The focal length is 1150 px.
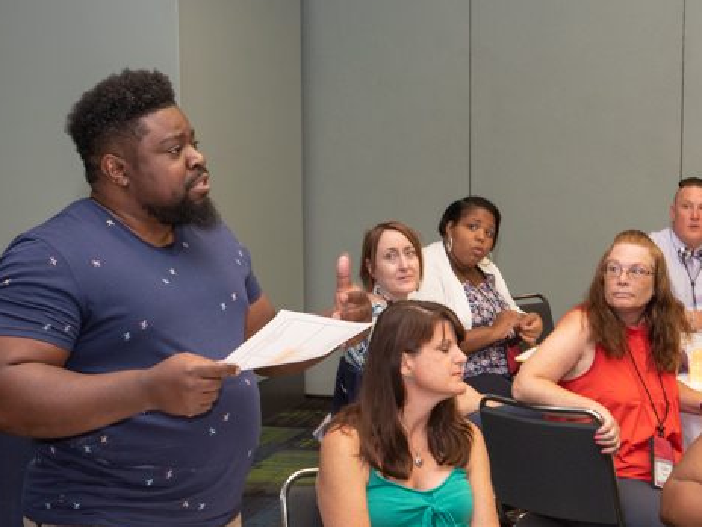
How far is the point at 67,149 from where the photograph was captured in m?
6.08

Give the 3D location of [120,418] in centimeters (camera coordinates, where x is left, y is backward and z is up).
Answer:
(43, -217, -29)

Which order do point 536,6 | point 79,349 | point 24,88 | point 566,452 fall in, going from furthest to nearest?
point 536,6, point 24,88, point 566,452, point 79,349

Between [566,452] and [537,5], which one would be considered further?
[537,5]

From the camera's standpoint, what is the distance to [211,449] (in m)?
2.36

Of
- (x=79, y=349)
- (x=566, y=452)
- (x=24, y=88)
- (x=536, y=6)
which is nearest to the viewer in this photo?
(x=79, y=349)

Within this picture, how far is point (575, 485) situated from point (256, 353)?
157 cm

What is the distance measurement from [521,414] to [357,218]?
166 inches

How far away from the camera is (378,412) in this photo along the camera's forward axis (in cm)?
268

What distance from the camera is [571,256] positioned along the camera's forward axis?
7294mm

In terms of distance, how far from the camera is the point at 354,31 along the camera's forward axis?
756 centimetres

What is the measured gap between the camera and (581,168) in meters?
7.24

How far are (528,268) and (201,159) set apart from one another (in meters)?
5.21

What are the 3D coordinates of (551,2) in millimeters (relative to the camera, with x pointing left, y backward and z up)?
(-1251, -7230, 1625)

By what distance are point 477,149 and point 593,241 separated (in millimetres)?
950

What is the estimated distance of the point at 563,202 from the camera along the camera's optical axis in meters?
7.29

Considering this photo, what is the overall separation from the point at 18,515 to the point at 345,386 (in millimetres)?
1315

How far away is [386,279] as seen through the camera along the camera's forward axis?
194 inches

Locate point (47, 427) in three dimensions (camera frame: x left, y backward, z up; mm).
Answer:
(564, -2158, -306)

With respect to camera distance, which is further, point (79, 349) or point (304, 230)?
point (304, 230)

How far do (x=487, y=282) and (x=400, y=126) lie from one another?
219 cm

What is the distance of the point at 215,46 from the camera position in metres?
6.37

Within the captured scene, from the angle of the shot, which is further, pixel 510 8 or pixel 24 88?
pixel 510 8
